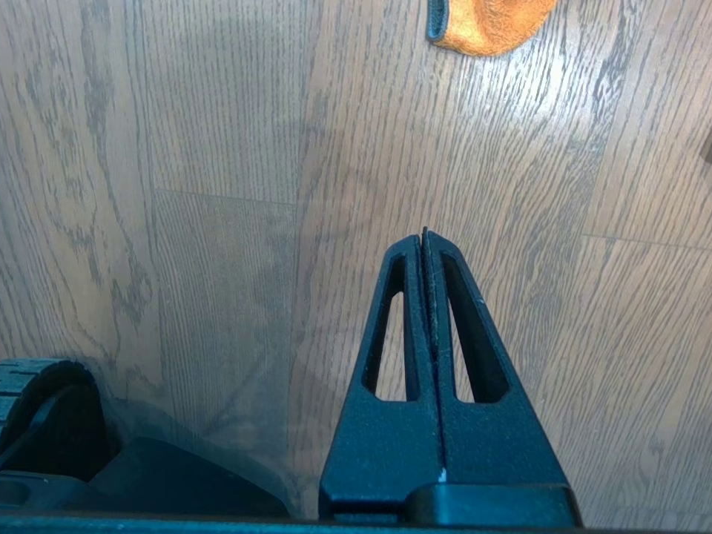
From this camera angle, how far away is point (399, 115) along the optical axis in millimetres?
392

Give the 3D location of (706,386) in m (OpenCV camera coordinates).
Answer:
(0.368, 0.126, 0.475)

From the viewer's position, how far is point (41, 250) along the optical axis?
45.8 cm

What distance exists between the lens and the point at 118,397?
1.691 ft

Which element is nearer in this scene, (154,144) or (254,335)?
(154,144)

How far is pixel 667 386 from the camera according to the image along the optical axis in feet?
1.564

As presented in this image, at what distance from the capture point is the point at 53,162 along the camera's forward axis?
426mm

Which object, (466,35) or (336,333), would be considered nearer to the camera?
(466,35)

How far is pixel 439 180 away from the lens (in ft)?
1.342

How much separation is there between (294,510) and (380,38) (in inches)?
20.23

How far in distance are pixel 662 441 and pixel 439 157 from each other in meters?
0.406

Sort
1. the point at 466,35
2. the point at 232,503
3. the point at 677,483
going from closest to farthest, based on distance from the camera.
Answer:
the point at 466,35 → the point at 232,503 → the point at 677,483

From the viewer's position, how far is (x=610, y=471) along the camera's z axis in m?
0.522

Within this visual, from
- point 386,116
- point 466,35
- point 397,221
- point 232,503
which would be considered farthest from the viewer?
point 232,503

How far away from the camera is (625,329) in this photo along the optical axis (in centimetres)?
45.5

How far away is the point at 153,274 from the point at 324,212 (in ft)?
0.579

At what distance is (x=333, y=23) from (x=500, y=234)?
0.738ft

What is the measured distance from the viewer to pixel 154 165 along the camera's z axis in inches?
16.55

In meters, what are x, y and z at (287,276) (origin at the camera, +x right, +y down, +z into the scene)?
(-0.065, 0.008, 0.451)

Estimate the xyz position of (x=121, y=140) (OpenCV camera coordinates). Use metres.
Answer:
(-0.202, -0.108, 0.414)

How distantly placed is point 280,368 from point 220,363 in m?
0.061

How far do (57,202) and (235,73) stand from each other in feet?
0.671
